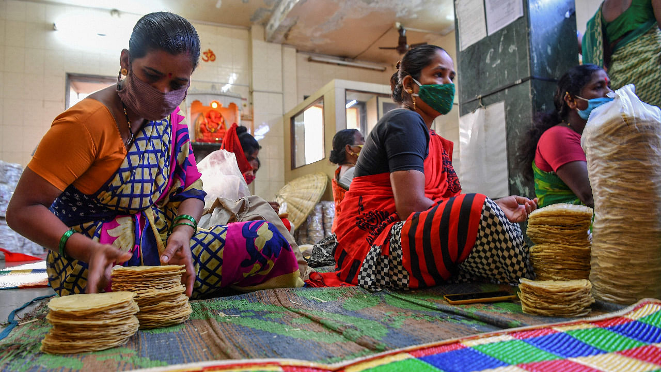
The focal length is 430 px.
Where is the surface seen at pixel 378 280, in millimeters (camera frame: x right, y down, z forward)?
(208, 409, 1833)

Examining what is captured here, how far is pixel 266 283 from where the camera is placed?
1.88 meters

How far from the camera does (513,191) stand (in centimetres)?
305

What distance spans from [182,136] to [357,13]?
6024 mm

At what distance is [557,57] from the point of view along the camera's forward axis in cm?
304

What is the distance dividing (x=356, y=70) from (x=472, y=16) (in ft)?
18.7

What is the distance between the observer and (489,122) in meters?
3.31

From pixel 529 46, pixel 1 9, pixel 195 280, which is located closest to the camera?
pixel 195 280

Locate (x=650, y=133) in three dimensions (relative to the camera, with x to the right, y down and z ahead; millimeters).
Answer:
(1081, -179, 1434)

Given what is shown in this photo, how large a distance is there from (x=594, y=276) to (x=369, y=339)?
3.19 feet

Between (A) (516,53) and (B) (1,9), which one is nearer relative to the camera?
(A) (516,53)

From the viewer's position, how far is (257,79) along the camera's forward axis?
7832 millimetres

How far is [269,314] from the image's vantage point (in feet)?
4.63

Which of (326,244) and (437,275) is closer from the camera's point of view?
(437,275)

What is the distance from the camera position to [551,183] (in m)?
2.48

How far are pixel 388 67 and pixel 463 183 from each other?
6.27m

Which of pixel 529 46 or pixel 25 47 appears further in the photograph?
pixel 25 47

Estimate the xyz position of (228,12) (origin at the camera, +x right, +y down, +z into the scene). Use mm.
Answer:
(-1761, -3000, 7340)

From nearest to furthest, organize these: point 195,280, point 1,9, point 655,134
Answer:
point 655,134 < point 195,280 < point 1,9

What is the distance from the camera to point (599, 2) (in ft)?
17.4

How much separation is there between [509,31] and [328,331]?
2.76m

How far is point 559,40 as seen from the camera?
3.07 meters

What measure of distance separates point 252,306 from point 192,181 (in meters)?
0.58
